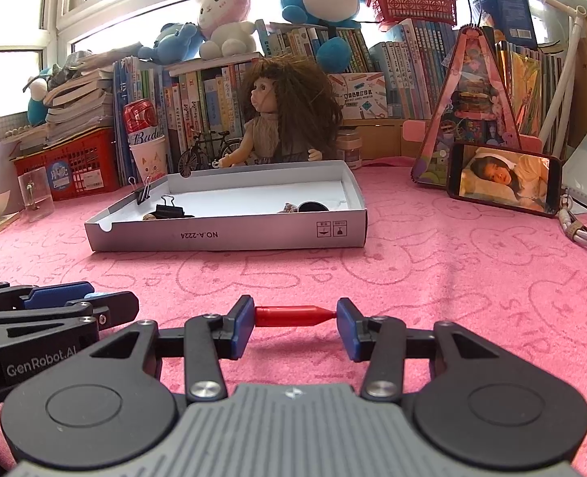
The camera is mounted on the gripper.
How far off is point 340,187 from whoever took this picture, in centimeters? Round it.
About 44 centimeters

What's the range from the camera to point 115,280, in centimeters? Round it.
About 24 centimeters

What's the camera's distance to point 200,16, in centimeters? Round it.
About 58 centimeters

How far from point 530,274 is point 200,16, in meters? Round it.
About 0.83 meters

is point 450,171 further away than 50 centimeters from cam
Nope

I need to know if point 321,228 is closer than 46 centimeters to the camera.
Yep

